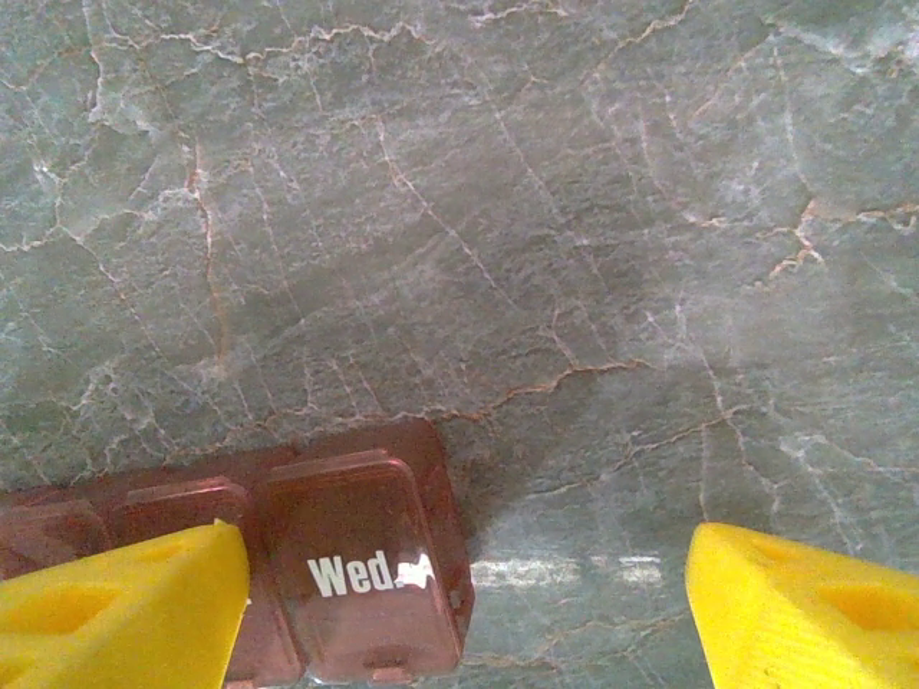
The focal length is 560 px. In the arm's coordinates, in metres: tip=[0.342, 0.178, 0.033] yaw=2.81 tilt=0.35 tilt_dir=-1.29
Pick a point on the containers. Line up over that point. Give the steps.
Containers: at (359, 567)
Going straight down, the gripper lands at: (473, 534)
Offset right in the image ≈ -0.016 m
Offset up in the image ≈ -0.001 m
Image right, in the arm's axes = (cos(yaw), sin(yaw)) = (cos(2.81), sin(2.81)) = (-0.946, 0.326)
Image up, in the arm's axes = (-sin(yaw), cos(yaw)) = (-0.326, -0.946)
Move = offset right · image right + offset up · image up = -0.016 · (-0.946, 0.326) + (-0.001) · (-0.326, -0.946) = (0.015, -0.004) m
New position = tip + move = (0.342, 0.178) + (0.015, -0.004) = (0.357, 0.174) m
Length of the move = √(0.015² + (-0.004)²) = 0.016 m
Lined up already (within 0.02 m)? 0.016 < 0.02, so yes
